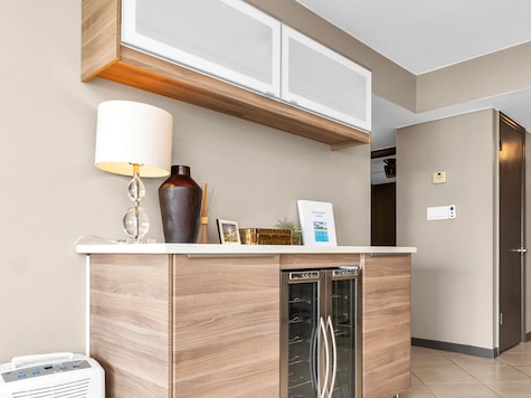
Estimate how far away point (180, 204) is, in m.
1.891
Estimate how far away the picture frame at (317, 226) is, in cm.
281.6
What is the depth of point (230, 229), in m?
2.252
